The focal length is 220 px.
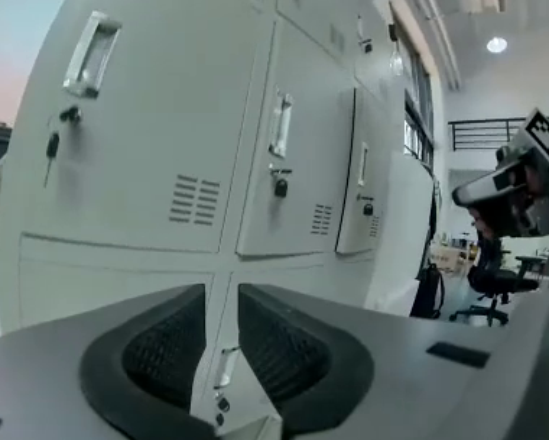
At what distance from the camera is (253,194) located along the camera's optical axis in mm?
391

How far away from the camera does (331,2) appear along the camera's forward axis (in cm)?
46.2

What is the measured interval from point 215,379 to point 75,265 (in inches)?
16.06

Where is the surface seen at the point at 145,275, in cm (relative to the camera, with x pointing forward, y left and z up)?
(29.3, 19.0, -9.2)

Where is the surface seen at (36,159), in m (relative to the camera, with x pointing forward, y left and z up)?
(0.155, 0.277, 0.060)

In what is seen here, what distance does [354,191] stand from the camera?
65.4cm

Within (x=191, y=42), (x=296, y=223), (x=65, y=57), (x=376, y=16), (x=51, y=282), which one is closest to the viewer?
(x=65, y=57)

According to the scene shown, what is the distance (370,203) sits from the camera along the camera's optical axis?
0.755m

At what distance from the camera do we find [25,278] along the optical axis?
0.568 feet

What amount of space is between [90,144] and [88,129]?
0.062ft

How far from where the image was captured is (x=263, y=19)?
321 mm

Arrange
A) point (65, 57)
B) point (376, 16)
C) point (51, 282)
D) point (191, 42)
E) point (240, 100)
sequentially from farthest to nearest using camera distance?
point (376, 16) > point (240, 100) > point (191, 42) > point (51, 282) > point (65, 57)

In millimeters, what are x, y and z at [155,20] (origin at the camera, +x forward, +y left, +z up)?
(199, 156, 283)

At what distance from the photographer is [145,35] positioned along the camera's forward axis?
0.198 m

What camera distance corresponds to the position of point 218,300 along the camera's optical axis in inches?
15.86

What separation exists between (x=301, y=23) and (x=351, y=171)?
40.6 cm

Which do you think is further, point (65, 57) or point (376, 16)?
point (376, 16)

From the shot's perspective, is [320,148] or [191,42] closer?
[191,42]

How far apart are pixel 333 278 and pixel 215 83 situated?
61.4 centimetres

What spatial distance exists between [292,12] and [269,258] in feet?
1.803

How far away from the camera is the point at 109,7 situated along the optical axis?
15.0 cm

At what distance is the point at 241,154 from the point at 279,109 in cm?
12.6

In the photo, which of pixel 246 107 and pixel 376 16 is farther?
pixel 376 16
